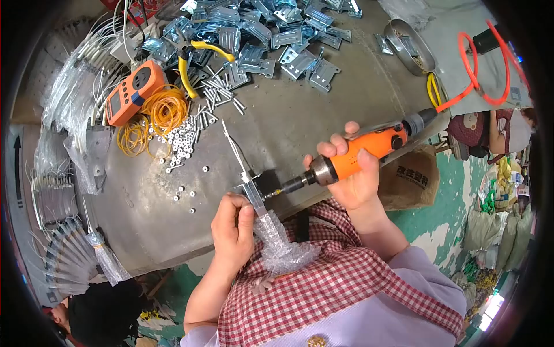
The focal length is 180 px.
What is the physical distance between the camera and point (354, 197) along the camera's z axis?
0.228 meters

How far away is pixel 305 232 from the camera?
0.323m

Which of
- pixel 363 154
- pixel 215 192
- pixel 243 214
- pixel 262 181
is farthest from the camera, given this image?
pixel 262 181

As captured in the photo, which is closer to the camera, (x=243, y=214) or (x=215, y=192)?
(x=243, y=214)

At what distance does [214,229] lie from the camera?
0.220 metres

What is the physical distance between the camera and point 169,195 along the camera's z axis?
0.274m

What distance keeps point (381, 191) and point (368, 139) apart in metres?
0.899

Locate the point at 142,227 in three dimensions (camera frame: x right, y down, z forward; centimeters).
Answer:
(-26.2, 10.8, 27.1)

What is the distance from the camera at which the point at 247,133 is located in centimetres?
27.2

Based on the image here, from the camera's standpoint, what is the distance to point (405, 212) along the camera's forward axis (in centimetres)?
108.1

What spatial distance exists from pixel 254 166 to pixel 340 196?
0.137 metres

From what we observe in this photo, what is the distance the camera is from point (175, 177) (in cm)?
27.3

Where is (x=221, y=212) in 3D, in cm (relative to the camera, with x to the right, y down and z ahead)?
(-6.5, 4.9, 21.4)

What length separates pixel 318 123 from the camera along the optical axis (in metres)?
0.276

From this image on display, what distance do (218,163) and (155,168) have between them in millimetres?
128

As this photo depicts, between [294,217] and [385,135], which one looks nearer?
[385,135]

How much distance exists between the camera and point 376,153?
0.622ft

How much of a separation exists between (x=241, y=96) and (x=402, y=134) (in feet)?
0.817

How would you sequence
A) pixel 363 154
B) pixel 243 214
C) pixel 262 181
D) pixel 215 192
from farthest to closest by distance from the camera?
pixel 262 181, pixel 215 192, pixel 243 214, pixel 363 154

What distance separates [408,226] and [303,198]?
146.2 cm

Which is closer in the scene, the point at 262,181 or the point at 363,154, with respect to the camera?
the point at 363,154

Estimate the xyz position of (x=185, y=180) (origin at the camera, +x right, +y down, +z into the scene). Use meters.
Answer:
(-0.149, 0.012, 0.274)

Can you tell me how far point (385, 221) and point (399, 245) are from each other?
0.242 ft
